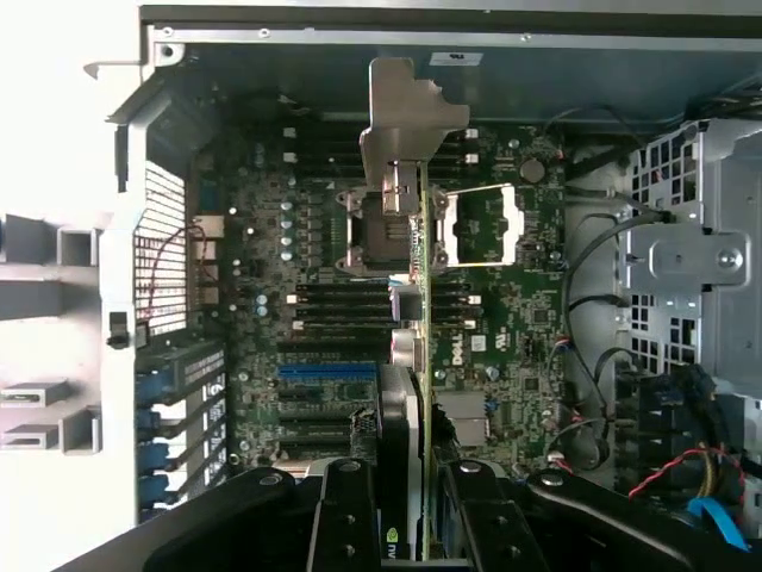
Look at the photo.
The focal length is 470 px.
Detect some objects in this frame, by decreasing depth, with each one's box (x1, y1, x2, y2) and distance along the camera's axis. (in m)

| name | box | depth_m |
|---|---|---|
| black cable | [566, 186, 658, 212] | 0.409 |
| black cable | [569, 294, 630, 312] | 0.408 |
| black RAM slot | [302, 321, 398, 336] | 0.391 |
| CPU socket | [336, 188, 410, 278] | 0.390 |
| green motherboard | [198, 118, 563, 470] | 0.390 |
| black RAM slot | [295, 282, 388, 293] | 0.390 |
| black RAM slot | [298, 292, 389, 305] | 0.389 |
| blue PCIe slot | [277, 363, 376, 381] | 0.387 |
| black RAM slot | [295, 304, 391, 319] | 0.386 |
| black cable | [561, 213, 669, 410] | 0.325 |

